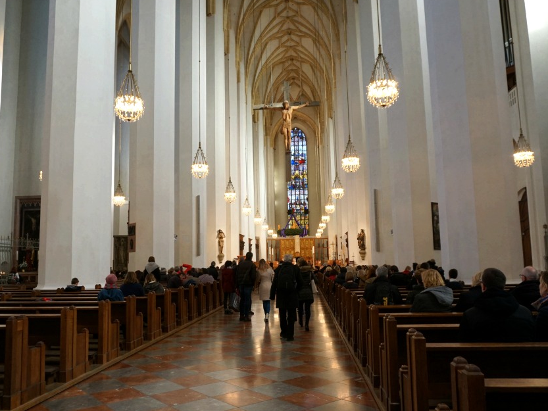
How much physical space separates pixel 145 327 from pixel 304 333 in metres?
2.47

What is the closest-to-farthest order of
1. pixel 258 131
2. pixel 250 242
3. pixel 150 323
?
pixel 150 323
pixel 250 242
pixel 258 131

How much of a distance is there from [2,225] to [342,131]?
1533 centimetres

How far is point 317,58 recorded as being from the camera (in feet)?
105

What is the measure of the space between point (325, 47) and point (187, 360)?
2616cm

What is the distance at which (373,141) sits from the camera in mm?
14118

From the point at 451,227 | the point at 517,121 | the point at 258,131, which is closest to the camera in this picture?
the point at 451,227

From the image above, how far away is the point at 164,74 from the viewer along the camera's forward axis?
12.1 meters

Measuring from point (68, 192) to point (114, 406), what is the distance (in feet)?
16.4

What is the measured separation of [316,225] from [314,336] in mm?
34831

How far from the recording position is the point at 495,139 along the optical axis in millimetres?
7081

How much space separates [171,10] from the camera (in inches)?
488

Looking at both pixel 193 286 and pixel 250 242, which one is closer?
pixel 193 286

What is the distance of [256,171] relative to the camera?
33.2 meters

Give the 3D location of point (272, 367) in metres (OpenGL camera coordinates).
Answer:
(-0.02, -1.69, -4.62)

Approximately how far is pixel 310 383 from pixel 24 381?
7.70 feet

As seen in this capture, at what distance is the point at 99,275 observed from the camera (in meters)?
7.97

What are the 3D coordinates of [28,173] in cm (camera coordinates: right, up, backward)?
(-927, 122, -1659)

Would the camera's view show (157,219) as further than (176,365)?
Yes

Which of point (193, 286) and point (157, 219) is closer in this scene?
point (193, 286)

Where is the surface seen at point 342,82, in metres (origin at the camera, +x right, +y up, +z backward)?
(3.42, 6.16, -22.69)

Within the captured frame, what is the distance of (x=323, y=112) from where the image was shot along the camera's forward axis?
35381mm

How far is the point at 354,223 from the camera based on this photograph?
19204 mm
